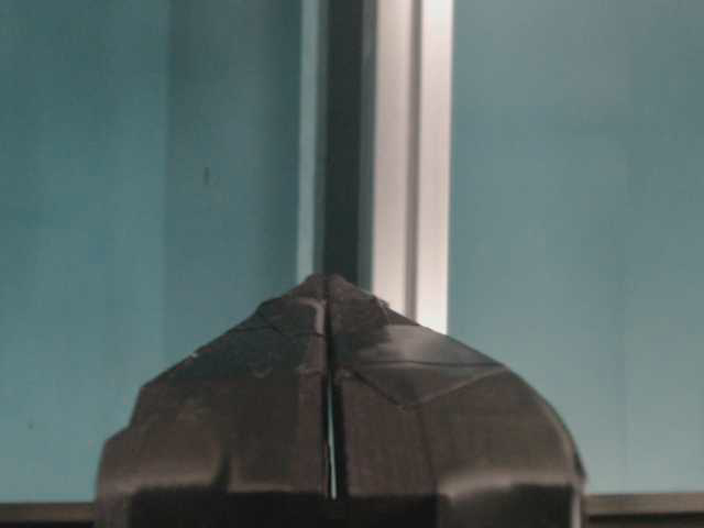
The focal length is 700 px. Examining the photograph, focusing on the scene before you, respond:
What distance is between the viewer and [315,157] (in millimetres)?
333

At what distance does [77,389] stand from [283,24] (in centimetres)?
19.7

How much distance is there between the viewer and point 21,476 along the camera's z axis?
32.3 centimetres

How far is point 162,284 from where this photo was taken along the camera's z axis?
1.074 ft

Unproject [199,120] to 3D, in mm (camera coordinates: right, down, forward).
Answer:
(-66, -66, 331)

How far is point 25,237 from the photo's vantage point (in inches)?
12.75

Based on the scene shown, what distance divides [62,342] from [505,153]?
0.751ft

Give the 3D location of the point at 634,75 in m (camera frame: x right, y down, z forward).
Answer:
(0.146, -0.092, 0.346)

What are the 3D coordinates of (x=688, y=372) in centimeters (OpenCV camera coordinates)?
(17.2, 5.6, 34.3)

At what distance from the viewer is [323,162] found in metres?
0.333

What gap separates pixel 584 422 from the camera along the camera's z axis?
1.115ft

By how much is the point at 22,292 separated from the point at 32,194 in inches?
1.80

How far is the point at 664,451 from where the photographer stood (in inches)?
13.43

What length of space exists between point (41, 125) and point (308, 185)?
0.128m

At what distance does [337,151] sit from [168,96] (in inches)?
3.29

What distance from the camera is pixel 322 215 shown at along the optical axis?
1.090ft

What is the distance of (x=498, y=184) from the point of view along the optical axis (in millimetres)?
340
